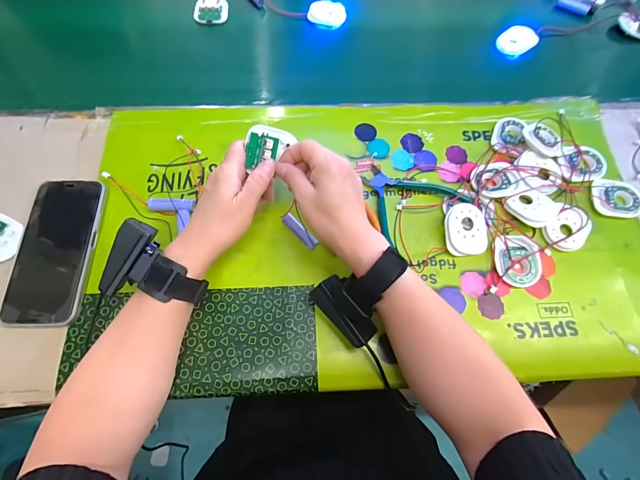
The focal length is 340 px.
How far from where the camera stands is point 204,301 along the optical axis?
1.170 ft

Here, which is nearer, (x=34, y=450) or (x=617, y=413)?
(x=34, y=450)

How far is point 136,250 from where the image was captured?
1.023ft

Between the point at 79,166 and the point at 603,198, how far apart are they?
2.074 ft

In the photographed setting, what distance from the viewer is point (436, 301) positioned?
0.30 m

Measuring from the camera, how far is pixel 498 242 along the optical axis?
37.5cm

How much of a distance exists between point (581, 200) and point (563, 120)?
120mm

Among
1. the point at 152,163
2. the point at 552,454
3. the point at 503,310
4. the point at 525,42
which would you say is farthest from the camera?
the point at 525,42

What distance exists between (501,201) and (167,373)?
1.324ft

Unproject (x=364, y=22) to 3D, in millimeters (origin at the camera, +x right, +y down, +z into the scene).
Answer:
(74, -365, 567)

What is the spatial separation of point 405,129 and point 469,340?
0.28 metres

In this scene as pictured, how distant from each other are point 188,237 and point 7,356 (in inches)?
8.64

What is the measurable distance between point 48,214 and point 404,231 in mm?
399

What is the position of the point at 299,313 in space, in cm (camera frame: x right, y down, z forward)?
(-2.2, 7.6, 35.4)

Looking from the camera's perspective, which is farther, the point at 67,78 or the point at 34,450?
the point at 67,78

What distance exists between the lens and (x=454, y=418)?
288mm

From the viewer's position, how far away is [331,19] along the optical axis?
0.53m

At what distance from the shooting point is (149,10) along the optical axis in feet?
2.63

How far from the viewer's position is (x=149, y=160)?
41.3cm

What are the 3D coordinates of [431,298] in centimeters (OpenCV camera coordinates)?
(9.9, 5.2, 30.1)

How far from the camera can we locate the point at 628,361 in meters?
0.34

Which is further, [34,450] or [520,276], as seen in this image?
[520,276]

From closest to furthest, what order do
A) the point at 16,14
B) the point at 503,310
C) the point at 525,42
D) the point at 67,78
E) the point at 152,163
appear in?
the point at 503,310 < the point at 152,163 < the point at 525,42 < the point at 16,14 < the point at 67,78
